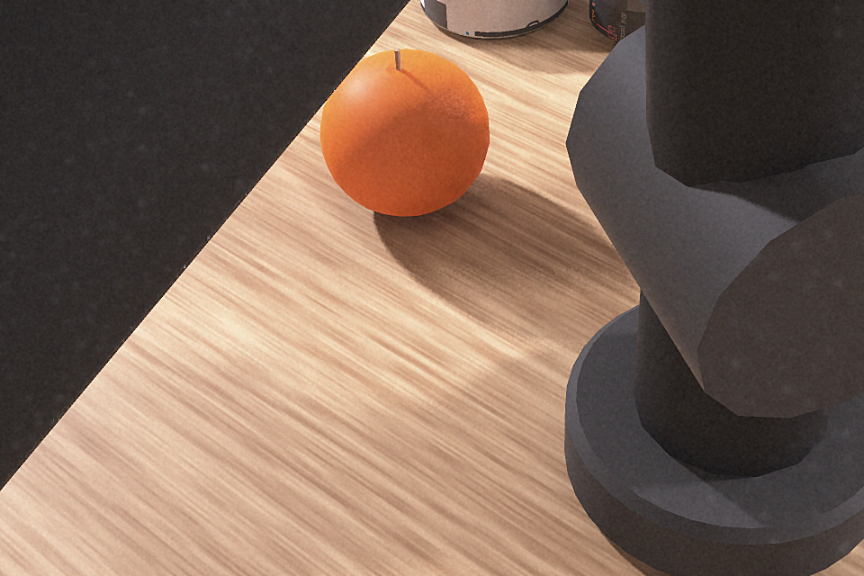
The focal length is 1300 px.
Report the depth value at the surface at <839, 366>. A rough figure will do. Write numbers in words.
forty centimetres
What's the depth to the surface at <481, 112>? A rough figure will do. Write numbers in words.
fifty-eight centimetres
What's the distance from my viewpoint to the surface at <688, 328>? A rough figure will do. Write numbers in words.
thirty-seven centimetres
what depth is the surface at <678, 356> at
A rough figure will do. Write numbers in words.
forty-three centimetres
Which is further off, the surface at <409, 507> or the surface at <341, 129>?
the surface at <341, 129>
